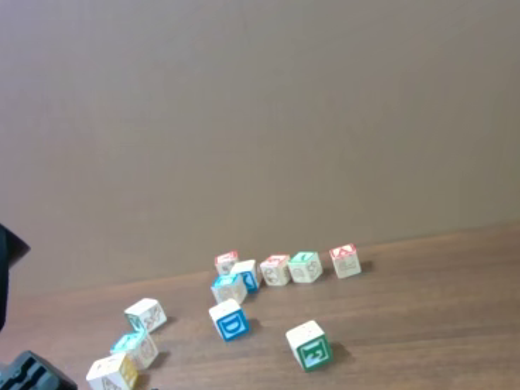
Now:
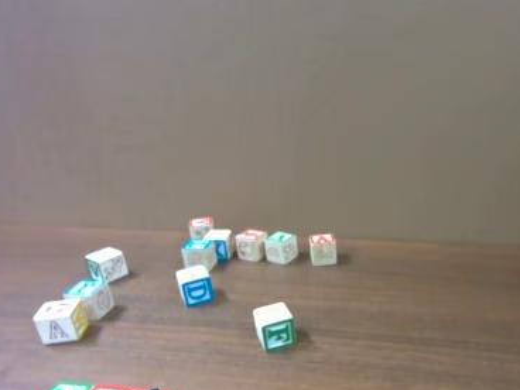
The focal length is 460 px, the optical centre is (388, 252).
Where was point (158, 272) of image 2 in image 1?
[195, 312]
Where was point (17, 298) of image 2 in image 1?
[72, 361]
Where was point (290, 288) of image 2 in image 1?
[319, 305]
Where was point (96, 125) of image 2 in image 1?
[113, 185]
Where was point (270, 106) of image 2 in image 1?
[268, 133]
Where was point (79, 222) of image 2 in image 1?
[116, 280]
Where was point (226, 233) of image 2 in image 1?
[251, 264]
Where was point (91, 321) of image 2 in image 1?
[139, 371]
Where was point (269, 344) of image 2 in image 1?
[306, 363]
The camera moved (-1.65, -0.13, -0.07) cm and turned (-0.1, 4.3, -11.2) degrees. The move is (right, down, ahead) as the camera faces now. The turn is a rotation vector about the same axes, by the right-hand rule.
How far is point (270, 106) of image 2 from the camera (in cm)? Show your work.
Same point in image 1: (268, 133)
Lens distortion: small
Without the rotation = (268, 133) rotated by (0.1, -4.3, 11.2) degrees = (257, 105)
Shift in x = 257 - 270 = -13 px
Pixels from centre = 257 - 388 = -131 px
Depth = (focal length * move right - pixels from centre * move ahead) / shift = (460 * (-1.65) - (-131) * (-0.07)) / (-13) = (-759 - 9.17) / (-13) = -768.17 / (-13) = 59.1 cm
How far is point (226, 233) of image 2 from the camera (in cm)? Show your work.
Same point in image 1: (251, 264)
Lens distortion: small
Without the rotation = (251, 264) rotated by (0.1, -4.3, 11.2) degrees = (213, 233)
Shift in x = 213 - 226 = -13 px
Pixels from centre = 213 - 388 = -175 px
Depth = (focal length * move right - pixels from centre * move ahead) / shift = (460 * (-1.65) - (-175) * (-0.07)) / (-13) = (-759 - 12.25) / (-13) = -771.25 / (-13) = 59.3 cm
